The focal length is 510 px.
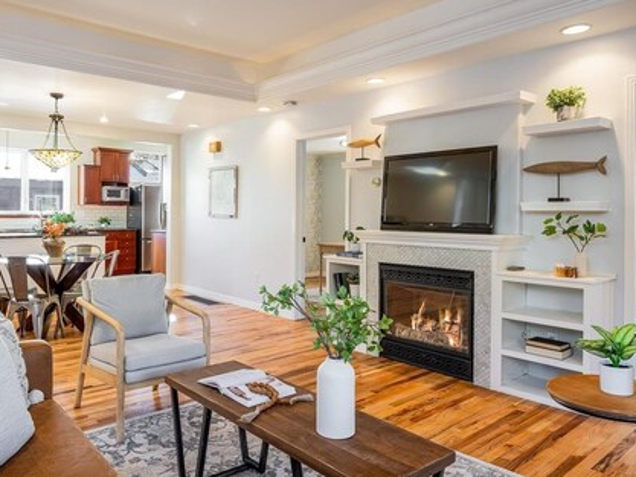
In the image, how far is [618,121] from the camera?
11.7 feet

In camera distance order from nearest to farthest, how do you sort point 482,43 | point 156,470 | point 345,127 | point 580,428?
point 156,470 → point 580,428 → point 482,43 → point 345,127

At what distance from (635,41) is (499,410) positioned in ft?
8.51

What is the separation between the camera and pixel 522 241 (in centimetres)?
396

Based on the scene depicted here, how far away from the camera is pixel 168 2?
3870 mm

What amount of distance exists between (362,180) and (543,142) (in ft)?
5.91

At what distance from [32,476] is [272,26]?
12.9ft

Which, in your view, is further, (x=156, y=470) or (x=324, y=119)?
(x=324, y=119)

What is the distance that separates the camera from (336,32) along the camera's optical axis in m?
4.64

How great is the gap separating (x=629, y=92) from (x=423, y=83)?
1669mm

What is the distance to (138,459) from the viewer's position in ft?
8.26

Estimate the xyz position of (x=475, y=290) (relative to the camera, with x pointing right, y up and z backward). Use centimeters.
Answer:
(118, -39, -392)

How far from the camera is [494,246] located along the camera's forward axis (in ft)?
12.4

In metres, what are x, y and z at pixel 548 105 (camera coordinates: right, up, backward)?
(1.64, 0.95, -3.74)

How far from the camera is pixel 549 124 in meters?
3.70

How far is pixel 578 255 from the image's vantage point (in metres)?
3.65

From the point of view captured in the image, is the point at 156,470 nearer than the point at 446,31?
Yes

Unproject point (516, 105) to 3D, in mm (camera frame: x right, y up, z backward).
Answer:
(1503, 1012, -3977)

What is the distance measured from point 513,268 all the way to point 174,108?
4220mm

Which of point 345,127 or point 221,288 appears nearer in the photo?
point 345,127

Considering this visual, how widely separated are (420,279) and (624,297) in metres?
1.42

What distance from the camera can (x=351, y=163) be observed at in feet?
16.4

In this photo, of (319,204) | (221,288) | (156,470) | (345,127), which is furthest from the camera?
(319,204)
